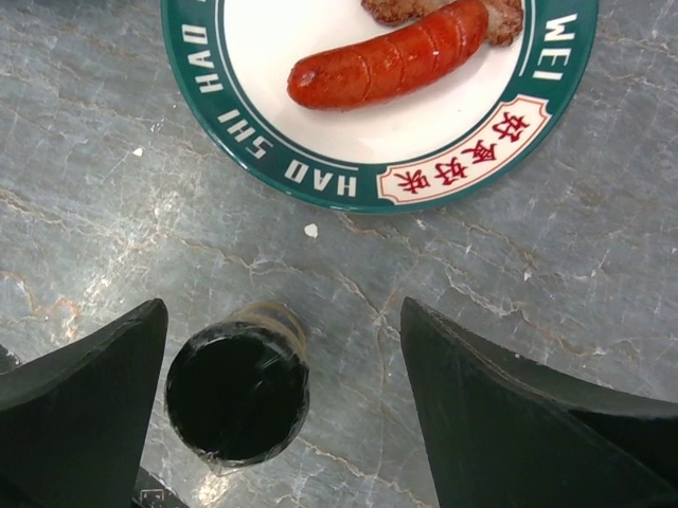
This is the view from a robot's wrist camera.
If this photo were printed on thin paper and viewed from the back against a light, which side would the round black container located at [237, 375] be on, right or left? right
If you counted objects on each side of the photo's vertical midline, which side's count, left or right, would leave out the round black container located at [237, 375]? right
